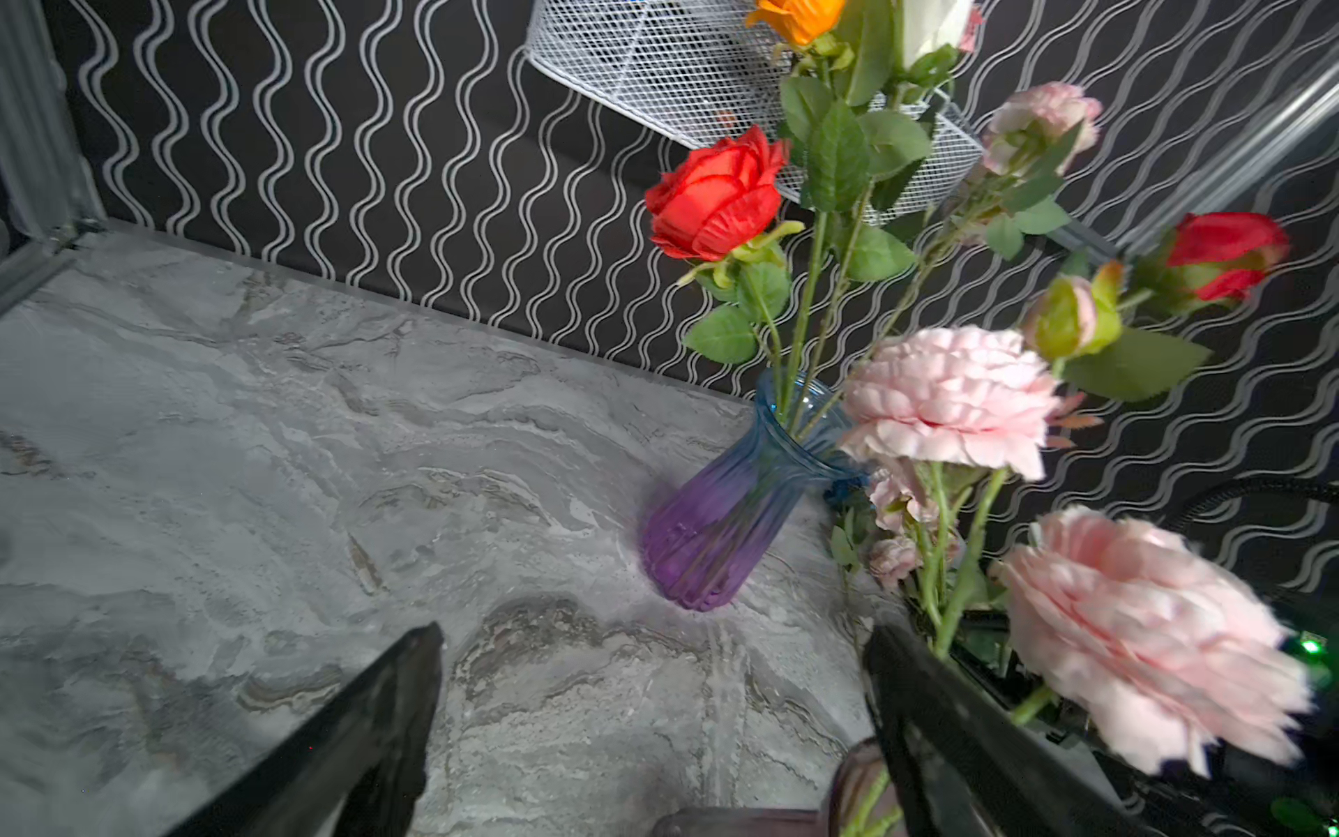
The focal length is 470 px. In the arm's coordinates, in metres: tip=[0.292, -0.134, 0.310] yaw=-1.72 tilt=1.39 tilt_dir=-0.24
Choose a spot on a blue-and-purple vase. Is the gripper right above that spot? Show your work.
Blue-and-purple vase: at (732, 506)
Where the gripper would land: below the image
Gap right in the image ≈ 0.146 m
Gap up in the image ≈ 0.208 m
Image right, in the arm's axes = (cos(yaw), sin(yaw)) = (cos(-1.72), sin(-1.72)) = (-0.149, -0.989)
Image up, in the arm's axes = (-sin(yaw), cos(yaw)) = (0.989, -0.149)
Move = gap right × image right + gap up × image up = 0.146 × (-0.149, -0.989) + 0.208 × (0.989, -0.149) = (0.184, -0.175) m
New position = tip + move = (0.292, -0.134) + (0.184, -0.175) = (0.476, -0.309) m
Length of the move = √(0.184² + (-0.175)²) = 0.254 m
Lined up (within 0.02 m)? 0.254 ≥ 0.02, so no
